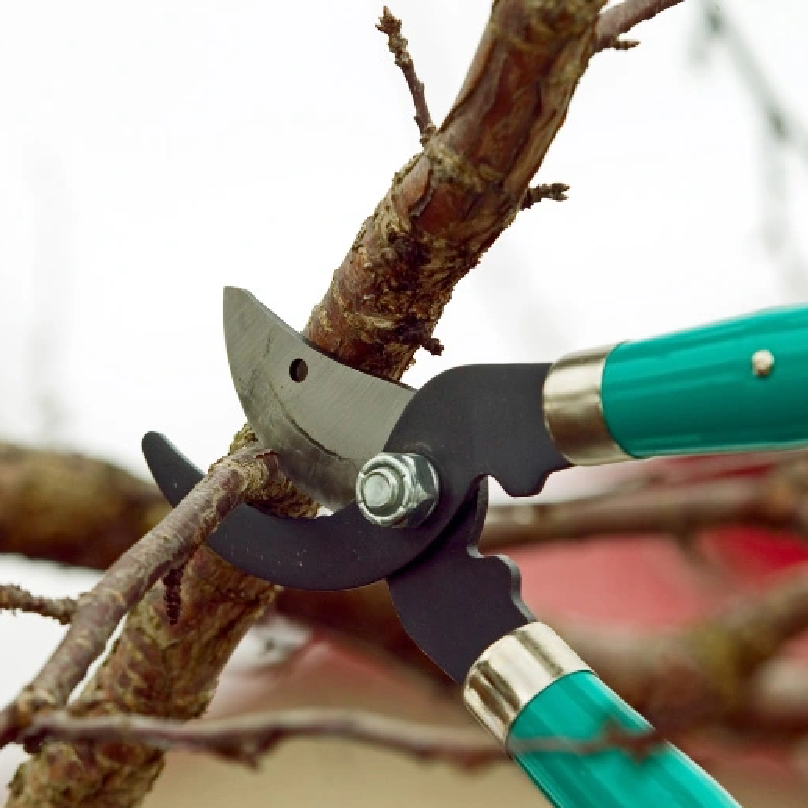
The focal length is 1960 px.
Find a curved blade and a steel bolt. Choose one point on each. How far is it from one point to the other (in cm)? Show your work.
Curved blade: at (307, 400), depth ≈ 48.9 cm
Steel bolt: at (397, 489), depth ≈ 46.1 cm
Gap in the image plane ≈ 3.1 cm
Depth gap = 48.9 − 46.1 = 2.8 cm
Straight-line distance = √(gap in the image plane² + depth gap²) = √(3.1² + 2.8²) = 4.2 cm
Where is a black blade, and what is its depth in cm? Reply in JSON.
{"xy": [291, 536], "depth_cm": 48.2}
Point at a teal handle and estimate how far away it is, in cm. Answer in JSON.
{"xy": [750, 402], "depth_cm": 42.7}
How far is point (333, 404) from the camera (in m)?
0.486
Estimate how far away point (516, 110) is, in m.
0.433
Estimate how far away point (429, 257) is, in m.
0.465
